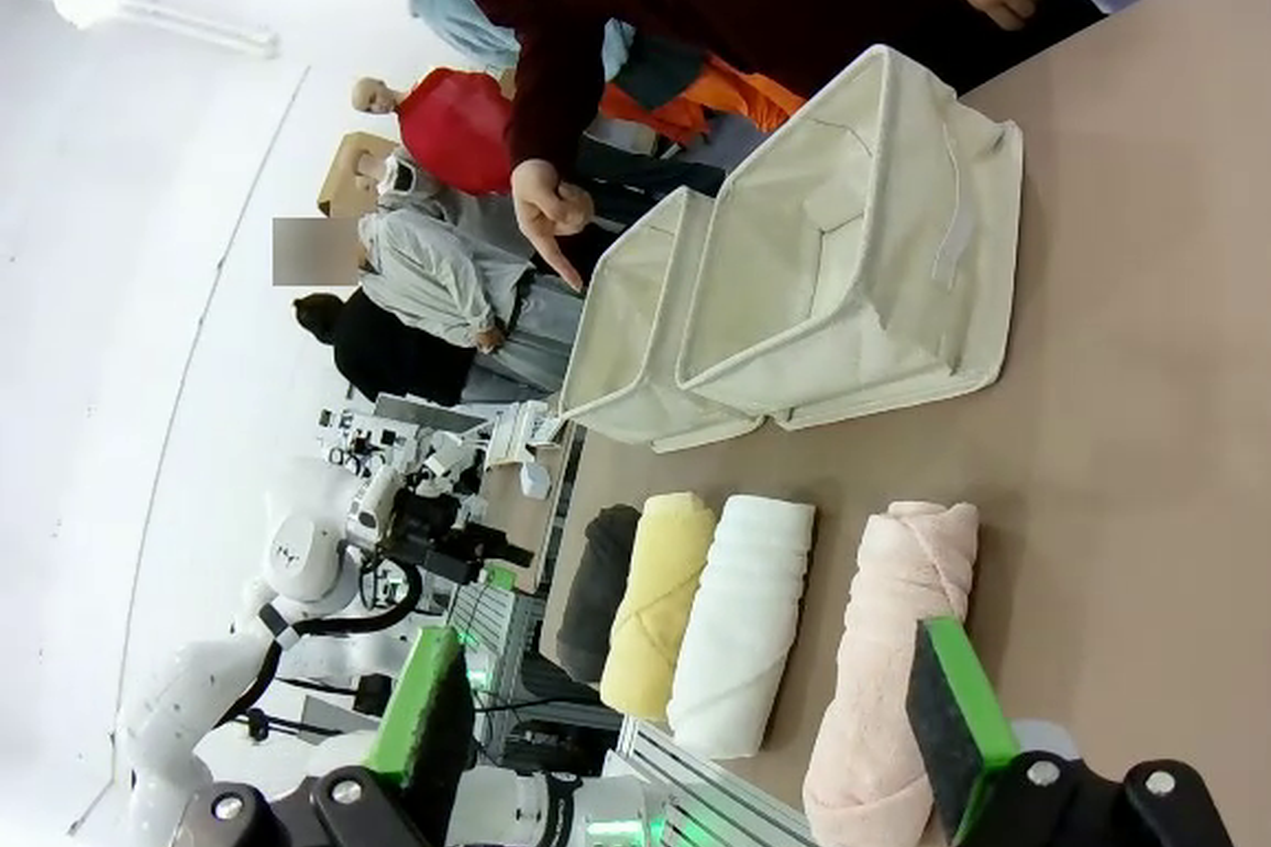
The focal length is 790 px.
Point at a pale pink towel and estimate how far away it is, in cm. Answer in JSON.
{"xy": [867, 797], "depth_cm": 41.1}
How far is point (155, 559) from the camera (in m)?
4.153
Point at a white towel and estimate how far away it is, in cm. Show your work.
Position in the image: (739, 632)
Endpoints: (704, 756), (778, 502)
Size in the image = sqrt((778 - 704)^2 + (756 - 502)^2) = 265 px
Real size ≈ 20.9 cm
Depth = focal length * real size / size in the image = 790 * 20.9 / 265 = 62.3 cm
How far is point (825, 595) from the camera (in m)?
0.618
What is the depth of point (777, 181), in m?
0.722
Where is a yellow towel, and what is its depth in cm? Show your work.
Position in the image: (671, 537)
Endpoints: (627, 714), (685, 493)
Size in the image = sqrt((685 - 627)^2 + (714 - 493)^2) = 228 px
Real size ≈ 22.5 cm
Depth = focal length * real size / size in the image = 790 * 22.5 / 228 = 78.0 cm
